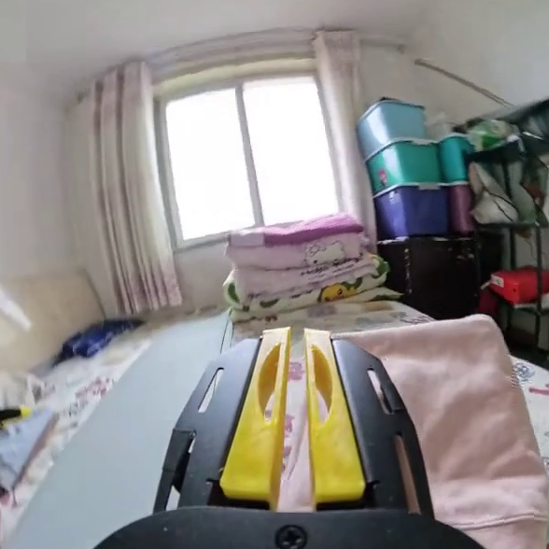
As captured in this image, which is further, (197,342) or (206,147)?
(206,147)

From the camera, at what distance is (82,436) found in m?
0.62

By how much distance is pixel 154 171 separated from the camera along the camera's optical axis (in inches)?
92.66

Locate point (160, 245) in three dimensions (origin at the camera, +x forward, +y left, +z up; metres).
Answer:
(2.323, 1.029, 0.298)

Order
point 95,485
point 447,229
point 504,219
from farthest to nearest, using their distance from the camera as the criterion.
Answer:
1. point 447,229
2. point 504,219
3. point 95,485

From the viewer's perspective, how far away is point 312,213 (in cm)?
270.9

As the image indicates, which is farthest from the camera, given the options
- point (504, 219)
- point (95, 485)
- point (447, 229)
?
point (447, 229)

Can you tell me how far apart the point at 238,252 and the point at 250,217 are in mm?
1141

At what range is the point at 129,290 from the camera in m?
2.38

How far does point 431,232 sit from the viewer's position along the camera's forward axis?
1.87m

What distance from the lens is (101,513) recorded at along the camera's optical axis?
31.0 cm

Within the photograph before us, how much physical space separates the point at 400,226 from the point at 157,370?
1.92m

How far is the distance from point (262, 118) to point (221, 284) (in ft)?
5.94

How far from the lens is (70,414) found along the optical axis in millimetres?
844

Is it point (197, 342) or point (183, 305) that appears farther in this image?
point (183, 305)

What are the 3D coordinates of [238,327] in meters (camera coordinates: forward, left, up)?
(1.648, 0.231, -0.325)

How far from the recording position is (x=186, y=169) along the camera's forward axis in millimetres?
2665

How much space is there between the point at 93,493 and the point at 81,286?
255.1cm

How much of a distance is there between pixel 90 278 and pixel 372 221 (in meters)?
2.83

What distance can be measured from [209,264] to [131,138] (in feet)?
4.86

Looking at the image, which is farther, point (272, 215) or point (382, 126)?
point (272, 215)

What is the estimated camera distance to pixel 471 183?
5.603 ft

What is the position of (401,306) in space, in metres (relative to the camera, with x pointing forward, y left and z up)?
(1.512, -0.784, -0.172)
